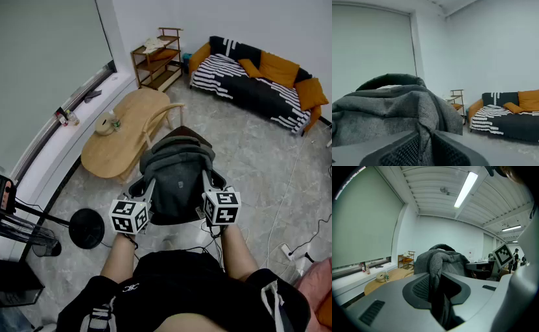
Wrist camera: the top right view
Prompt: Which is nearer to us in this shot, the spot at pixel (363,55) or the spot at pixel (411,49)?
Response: The spot at pixel (363,55).

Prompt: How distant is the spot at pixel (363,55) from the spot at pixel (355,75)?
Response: 0.38m.

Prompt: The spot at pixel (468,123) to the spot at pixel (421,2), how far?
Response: 3.33m.

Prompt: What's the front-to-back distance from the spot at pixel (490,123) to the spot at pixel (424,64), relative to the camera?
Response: 0.47m.

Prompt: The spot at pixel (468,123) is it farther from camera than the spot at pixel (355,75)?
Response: Yes.

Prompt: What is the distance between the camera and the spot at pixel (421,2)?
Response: 2.04m.

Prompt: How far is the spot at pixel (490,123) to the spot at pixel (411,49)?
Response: 2.24m.

